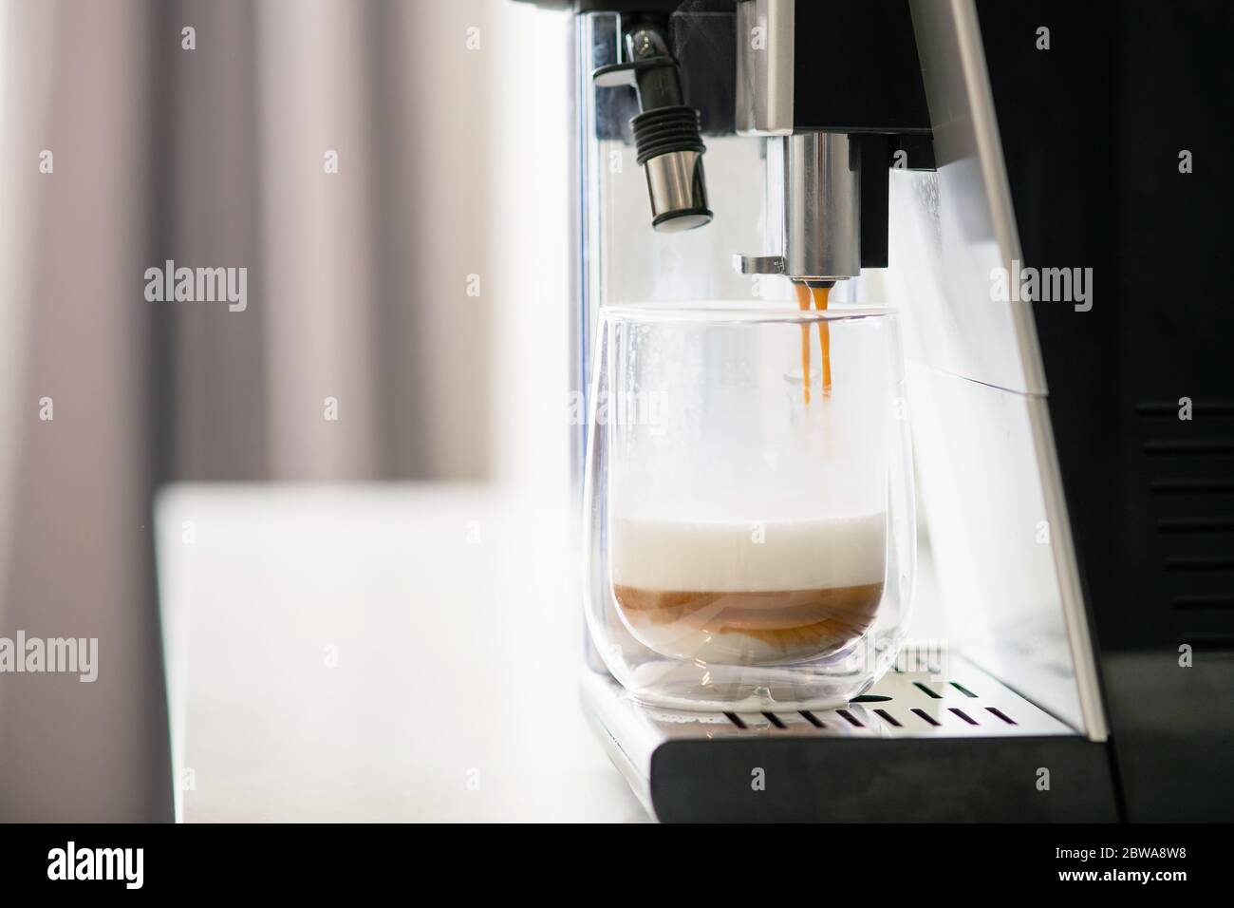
### Could you estimate how far the glass cup is from the camera?
0.485 meters

### Let me know the depth of the layered coffee drink.
0.483 meters

### What's the distance from my viewpoint to the chrome dispenser head?
0.500 meters

### How far is the milk frother nozzle @ (662, 130) from the drip tray @ (860, 757)?
0.179 meters

### Depth reading at the milk frother nozzle @ (662, 130)?
0.499 meters

### Estimate depth: point (855, 84).
0.490 meters

